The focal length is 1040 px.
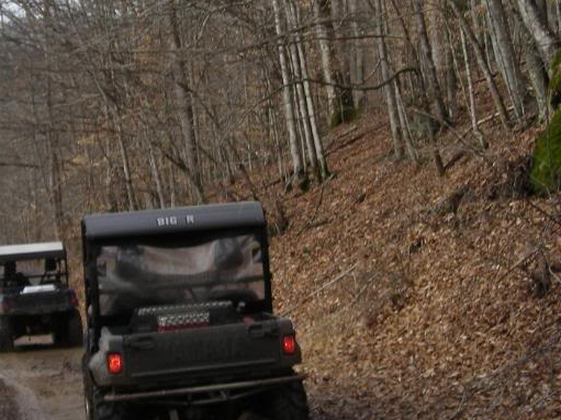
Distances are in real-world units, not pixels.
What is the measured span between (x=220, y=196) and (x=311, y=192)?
536cm

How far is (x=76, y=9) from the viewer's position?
85.9 feet

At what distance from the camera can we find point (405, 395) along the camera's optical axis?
10.2 metres

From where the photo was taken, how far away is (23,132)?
3138cm

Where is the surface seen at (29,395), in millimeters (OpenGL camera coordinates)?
(-3512, -2588, -14532)

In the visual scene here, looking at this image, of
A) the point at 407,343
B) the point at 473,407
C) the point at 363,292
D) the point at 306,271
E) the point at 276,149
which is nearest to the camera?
the point at 473,407

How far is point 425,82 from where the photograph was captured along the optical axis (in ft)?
67.2

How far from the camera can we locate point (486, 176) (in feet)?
49.4

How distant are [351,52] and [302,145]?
7352mm

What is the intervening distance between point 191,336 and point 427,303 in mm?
5721

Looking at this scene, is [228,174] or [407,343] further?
[228,174]

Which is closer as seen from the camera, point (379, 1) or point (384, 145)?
point (379, 1)

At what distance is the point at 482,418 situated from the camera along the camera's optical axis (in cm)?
845

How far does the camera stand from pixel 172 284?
9673mm

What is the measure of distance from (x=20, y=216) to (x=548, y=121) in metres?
40.4

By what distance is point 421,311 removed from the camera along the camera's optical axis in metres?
13.2

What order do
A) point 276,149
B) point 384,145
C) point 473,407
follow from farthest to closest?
1. point 276,149
2. point 384,145
3. point 473,407

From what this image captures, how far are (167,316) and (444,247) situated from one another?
6.62 meters

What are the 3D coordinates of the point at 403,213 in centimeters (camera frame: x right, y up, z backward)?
(208, -5, -1777)

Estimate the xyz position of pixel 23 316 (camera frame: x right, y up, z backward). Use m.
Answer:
(-5.13, -2.12, -20.69)

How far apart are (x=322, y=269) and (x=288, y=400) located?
10208 mm

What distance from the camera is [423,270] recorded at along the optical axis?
14.6 meters

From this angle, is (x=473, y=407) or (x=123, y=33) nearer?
(x=473, y=407)
